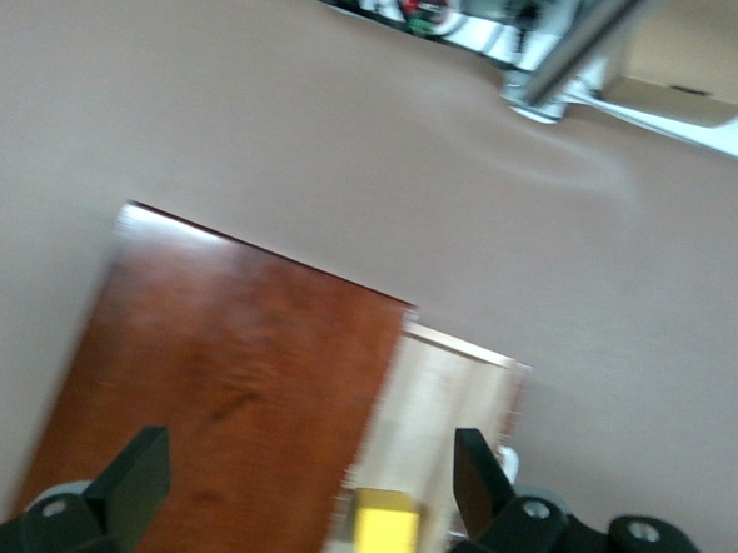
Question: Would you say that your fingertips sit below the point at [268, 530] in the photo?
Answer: No.

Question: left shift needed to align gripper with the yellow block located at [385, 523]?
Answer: No.

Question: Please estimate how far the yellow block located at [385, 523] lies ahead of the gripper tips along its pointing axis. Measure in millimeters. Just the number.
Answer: 262

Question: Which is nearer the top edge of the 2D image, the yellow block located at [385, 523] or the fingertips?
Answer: The fingertips.

